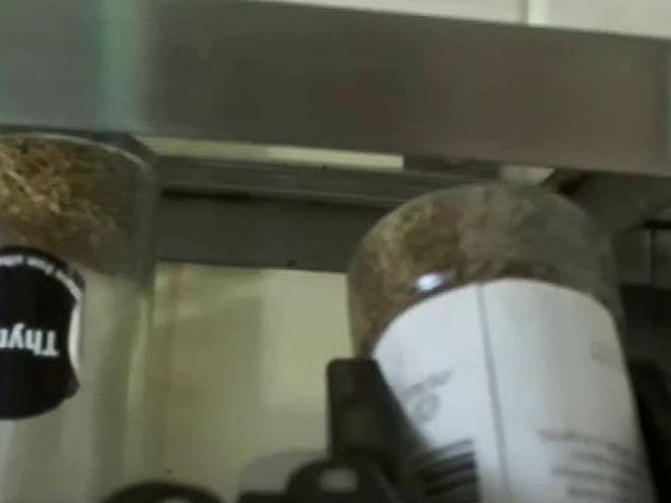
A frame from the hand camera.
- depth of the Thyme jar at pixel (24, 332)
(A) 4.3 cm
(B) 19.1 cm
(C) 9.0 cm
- B
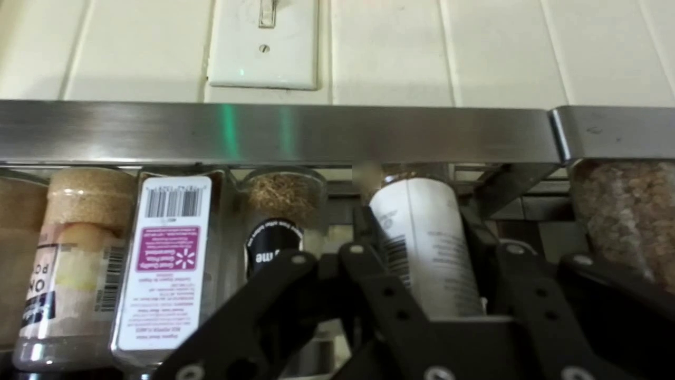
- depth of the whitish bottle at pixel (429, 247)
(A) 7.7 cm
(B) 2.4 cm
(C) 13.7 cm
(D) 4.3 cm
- C
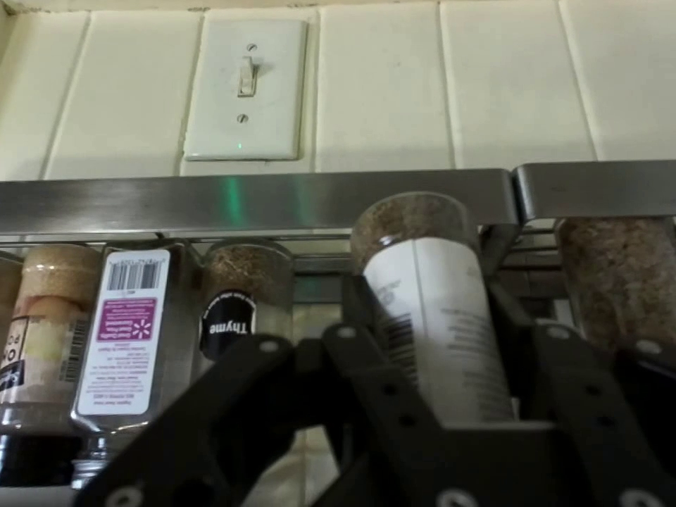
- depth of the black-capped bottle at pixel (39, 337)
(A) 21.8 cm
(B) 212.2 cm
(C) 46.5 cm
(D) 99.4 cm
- A
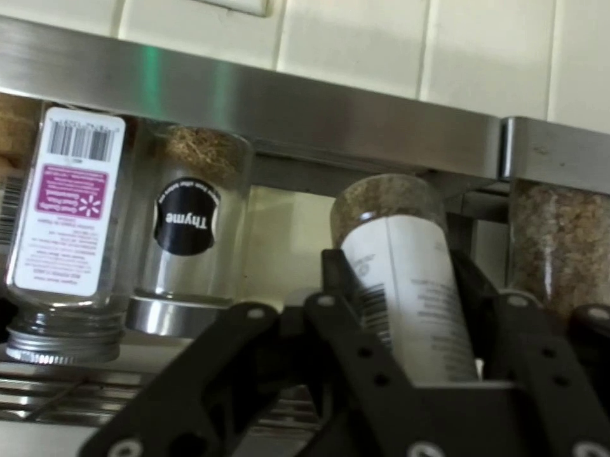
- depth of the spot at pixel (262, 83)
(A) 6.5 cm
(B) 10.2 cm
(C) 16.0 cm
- C
